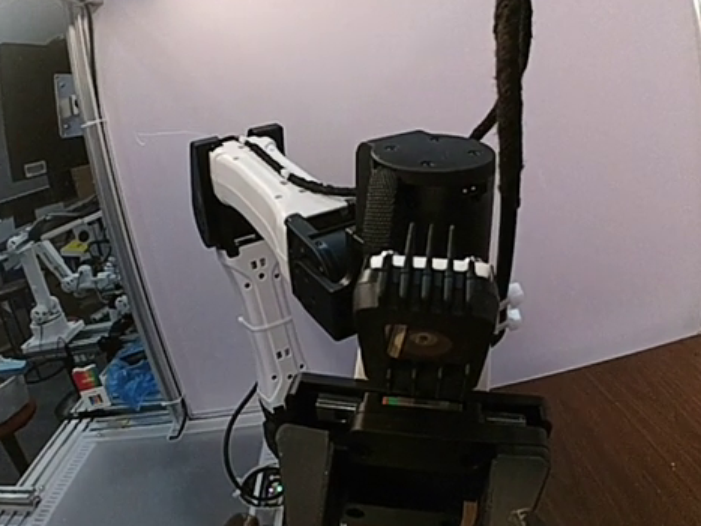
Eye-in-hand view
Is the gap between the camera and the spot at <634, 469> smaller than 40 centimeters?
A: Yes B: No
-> B
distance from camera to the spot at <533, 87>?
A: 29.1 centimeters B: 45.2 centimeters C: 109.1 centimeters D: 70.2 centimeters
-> D
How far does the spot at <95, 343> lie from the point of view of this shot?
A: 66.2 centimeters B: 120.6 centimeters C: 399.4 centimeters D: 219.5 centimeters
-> B
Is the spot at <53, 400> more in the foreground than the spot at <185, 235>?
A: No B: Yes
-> A
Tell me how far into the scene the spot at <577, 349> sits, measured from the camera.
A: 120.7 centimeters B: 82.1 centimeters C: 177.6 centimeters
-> B
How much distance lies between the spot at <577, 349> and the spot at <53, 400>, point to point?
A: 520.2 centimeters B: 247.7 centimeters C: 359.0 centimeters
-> B
